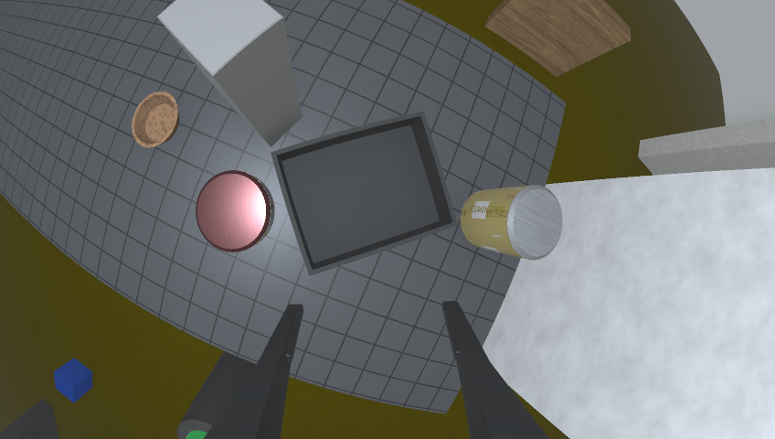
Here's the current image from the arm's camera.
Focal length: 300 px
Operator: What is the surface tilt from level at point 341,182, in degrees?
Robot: roughly 0°
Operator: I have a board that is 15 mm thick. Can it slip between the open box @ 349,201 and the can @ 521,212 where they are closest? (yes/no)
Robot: yes
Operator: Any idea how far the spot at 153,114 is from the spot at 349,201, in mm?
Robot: roughly 274 mm
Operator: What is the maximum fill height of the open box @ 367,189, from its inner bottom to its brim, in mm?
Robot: roughly 38 mm
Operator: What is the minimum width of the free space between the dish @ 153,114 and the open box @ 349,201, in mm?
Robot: roughly 129 mm
